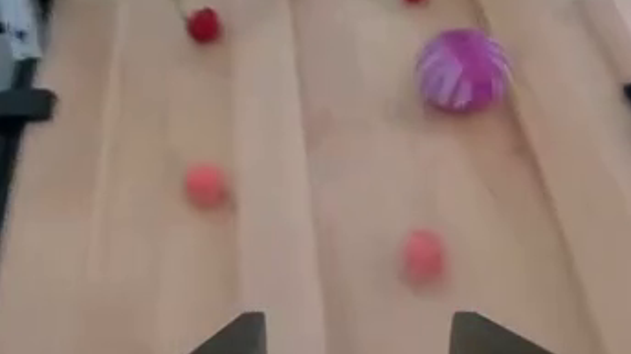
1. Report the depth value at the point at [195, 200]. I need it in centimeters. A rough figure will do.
37 centimeters
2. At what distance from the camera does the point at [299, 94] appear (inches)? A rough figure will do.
17 inches
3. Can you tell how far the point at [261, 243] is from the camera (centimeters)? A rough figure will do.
35 centimeters
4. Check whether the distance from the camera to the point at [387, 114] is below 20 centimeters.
no
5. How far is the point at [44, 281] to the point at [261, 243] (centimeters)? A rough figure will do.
13 centimeters
